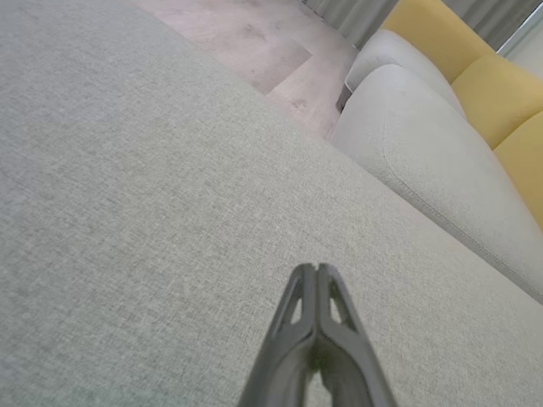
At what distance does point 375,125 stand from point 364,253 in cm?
57.4

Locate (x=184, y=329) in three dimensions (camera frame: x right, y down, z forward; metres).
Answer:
(-0.035, 0.051, 0.150)

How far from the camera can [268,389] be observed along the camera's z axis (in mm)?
62

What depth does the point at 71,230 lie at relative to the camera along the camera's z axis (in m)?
0.157

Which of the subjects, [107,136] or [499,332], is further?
[499,332]

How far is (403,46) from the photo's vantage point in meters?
2.072

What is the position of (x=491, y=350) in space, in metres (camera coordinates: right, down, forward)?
(0.165, 0.109, 0.252)

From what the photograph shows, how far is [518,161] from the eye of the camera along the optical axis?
1.280 metres

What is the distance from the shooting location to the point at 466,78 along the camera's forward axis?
233.5 centimetres

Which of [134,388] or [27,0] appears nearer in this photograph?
[134,388]

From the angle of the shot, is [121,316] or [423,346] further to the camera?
[423,346]

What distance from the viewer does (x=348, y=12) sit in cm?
329.1

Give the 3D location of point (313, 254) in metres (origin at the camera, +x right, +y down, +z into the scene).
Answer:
(0.025, 0.031, 0.223)

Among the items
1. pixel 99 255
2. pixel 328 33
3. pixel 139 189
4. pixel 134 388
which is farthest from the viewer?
pixel 328 33

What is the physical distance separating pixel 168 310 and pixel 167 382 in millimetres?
29

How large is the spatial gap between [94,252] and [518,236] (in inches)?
28.84

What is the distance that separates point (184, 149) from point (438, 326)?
20.2cm

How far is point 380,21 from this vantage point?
325.4 cm

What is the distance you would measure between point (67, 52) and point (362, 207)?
0.756ft

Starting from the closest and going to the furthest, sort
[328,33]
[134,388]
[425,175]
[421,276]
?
[134,388] → [421,276] → [425,175] → [328,33]

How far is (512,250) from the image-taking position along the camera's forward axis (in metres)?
0.609

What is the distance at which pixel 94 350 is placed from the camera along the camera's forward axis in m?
0.129

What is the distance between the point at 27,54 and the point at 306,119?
4.328ft
